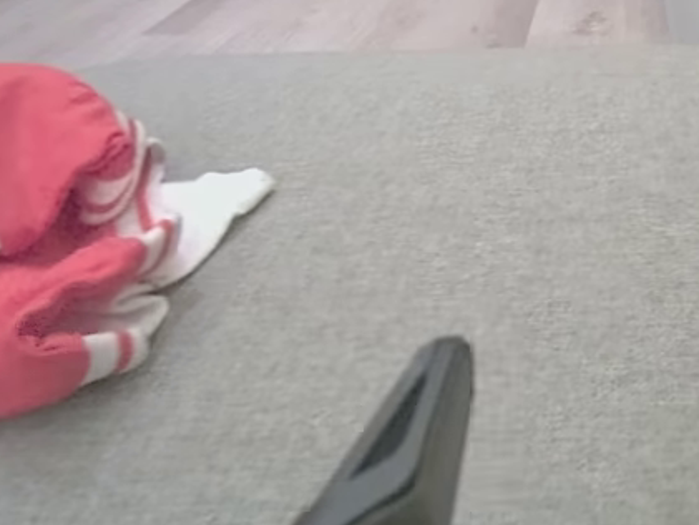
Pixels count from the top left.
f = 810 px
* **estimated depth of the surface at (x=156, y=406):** 21.8 cm
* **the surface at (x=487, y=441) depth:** 18.1 cm
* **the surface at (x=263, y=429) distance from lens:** 20.2 cm
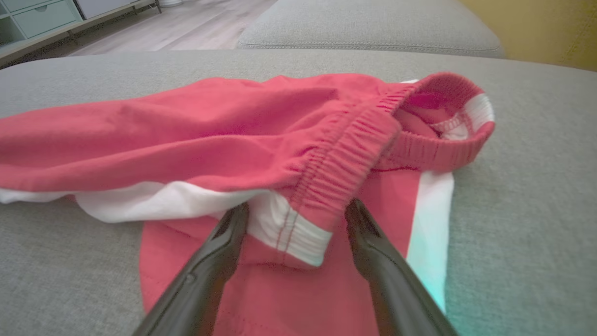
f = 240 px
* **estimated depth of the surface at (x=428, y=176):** 13.2 cm
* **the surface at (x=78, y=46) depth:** 185.9 cm
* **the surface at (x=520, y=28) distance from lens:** 47.6 cm
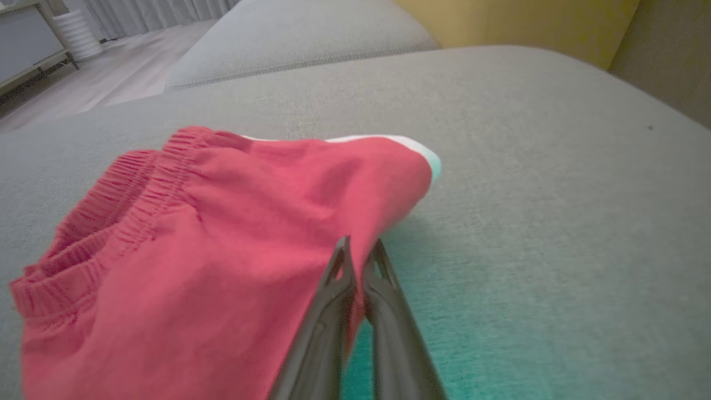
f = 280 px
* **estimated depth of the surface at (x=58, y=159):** 23.5 cm
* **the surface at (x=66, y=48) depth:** 217.6 cm
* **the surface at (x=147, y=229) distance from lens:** 11.0 cm
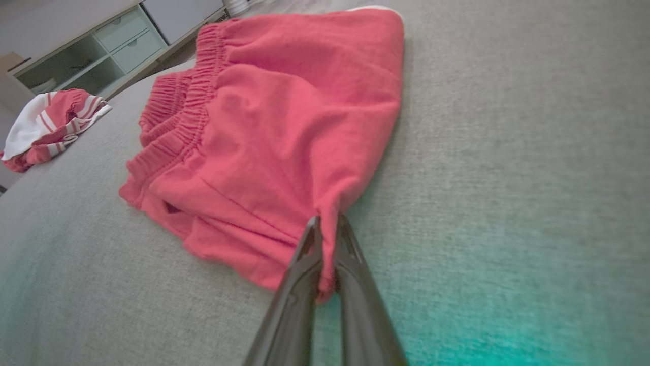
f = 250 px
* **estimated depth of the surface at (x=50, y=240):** 19.8 cm
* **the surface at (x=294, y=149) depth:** 11.4 cm
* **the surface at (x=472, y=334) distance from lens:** 7.6 cm
